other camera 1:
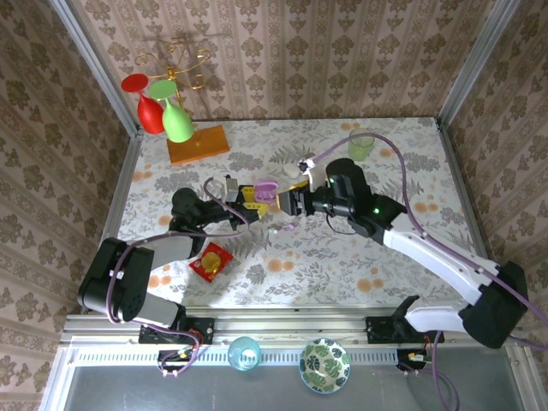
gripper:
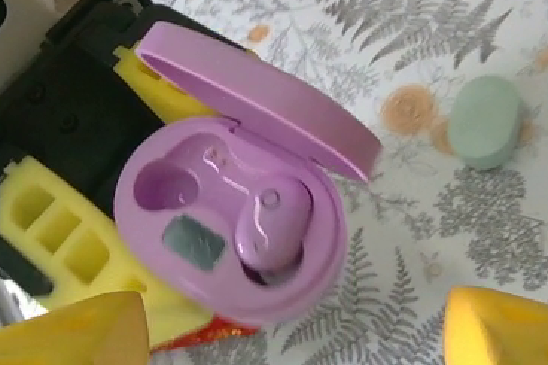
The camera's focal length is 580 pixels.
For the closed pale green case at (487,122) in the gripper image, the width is 4.2 centimetres.
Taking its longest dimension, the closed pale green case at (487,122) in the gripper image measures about 6.0 centimetres.
